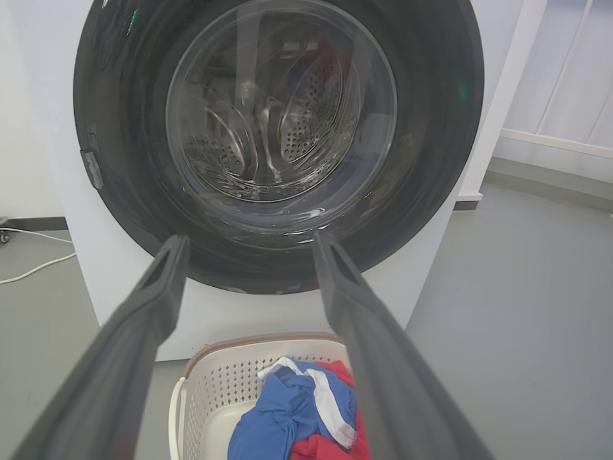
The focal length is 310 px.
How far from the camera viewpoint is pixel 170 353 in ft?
1.901

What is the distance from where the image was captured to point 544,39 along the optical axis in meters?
1.503

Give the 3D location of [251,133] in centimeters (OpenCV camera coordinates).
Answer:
(-8.1, -14.0, 44.6)

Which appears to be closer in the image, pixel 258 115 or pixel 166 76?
pixel 166 76

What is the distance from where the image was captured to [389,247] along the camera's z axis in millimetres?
488

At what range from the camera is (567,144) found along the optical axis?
165.4 centimetres

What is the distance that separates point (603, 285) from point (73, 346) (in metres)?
1.438

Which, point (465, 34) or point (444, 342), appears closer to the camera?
point (465, 34)

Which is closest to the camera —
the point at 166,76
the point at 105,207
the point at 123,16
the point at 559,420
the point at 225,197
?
the point at 123,16

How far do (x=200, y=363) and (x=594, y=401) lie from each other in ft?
2.573

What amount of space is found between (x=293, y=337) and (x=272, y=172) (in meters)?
0.283

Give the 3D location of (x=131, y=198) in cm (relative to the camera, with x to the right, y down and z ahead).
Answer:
(-22.2, -4.0, 36.9)

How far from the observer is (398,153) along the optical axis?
0.441 m

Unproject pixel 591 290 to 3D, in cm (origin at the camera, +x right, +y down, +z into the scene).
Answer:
(82.4, 17.5, 98.1)

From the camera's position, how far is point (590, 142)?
62.94 inches

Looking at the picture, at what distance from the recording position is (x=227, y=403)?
54.5 centimetres

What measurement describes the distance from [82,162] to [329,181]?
1.166 feet

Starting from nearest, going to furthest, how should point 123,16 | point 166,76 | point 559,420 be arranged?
point 123,16
point 166,76
point 559,420

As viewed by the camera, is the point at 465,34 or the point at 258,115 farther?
the point at 258,115

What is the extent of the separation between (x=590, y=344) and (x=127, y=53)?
1.101 meters

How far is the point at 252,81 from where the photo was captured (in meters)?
0.401

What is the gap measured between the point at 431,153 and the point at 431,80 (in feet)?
0.300

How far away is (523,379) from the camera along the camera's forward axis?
2.315ft
